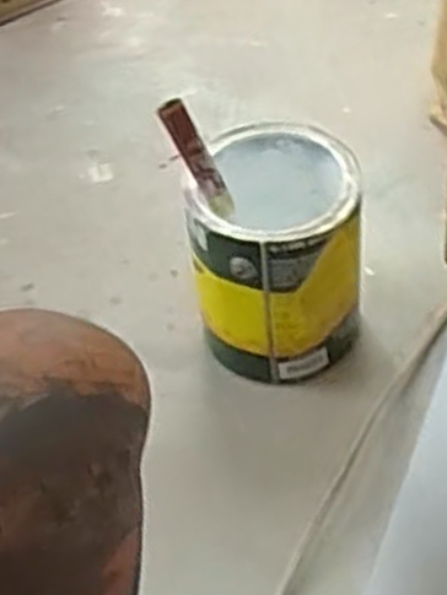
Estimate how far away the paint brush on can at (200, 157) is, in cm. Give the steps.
Opposite edges: (166, 101), (227, 218)
Actual size ≈ 11.8 cm
Size in pixels = √((227 − 166)² + (218 − 101)²) = 132 px
Focal length ≈ 980 px
Depth = focal length × actual size / size in pixels = 980 × 11.8 / 132 = 87.6 cm
